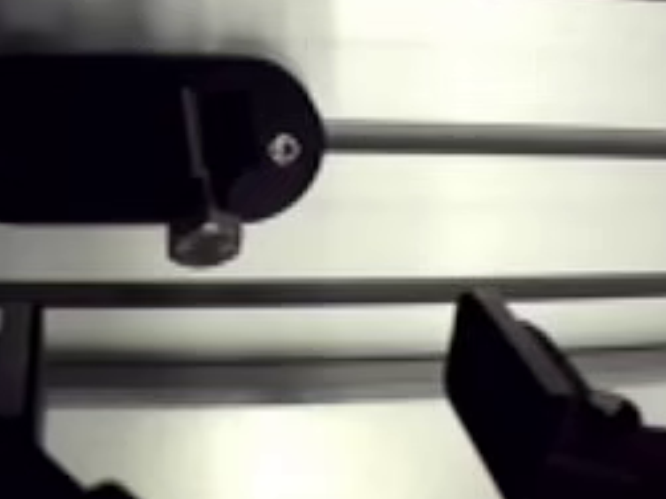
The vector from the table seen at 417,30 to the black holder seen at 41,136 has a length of 105 millimetres.
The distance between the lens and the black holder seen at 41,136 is 249 millimetres.
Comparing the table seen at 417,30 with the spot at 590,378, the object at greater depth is the spot at 590,378.
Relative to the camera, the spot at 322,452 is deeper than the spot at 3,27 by 74 millimetres.
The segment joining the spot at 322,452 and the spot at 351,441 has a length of 10 millimetres.
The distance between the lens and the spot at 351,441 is 322 millimetres.
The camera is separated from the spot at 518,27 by 280 millimetres.
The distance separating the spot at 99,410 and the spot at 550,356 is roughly 174 millimetres.
